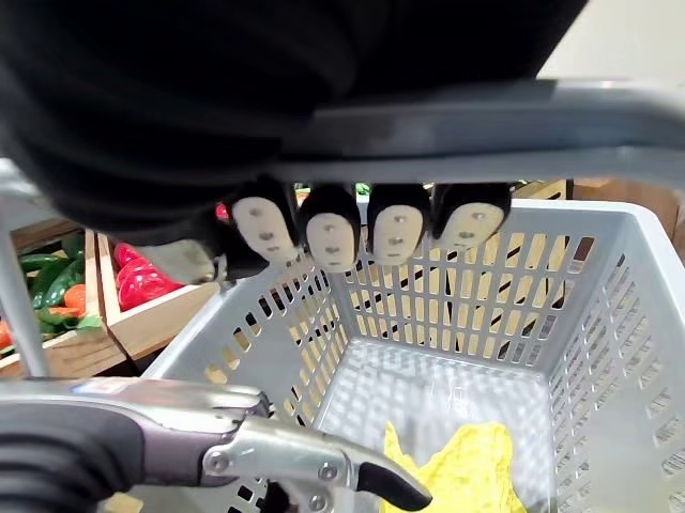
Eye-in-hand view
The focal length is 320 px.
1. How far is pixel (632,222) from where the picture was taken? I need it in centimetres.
20.9 cm
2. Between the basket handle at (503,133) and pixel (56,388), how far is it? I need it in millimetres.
154 mm
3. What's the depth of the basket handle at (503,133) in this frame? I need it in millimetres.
59 mm
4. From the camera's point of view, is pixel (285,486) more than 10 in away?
nope
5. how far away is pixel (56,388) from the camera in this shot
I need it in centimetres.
11.1 cm
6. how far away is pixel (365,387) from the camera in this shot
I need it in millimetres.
353 mm
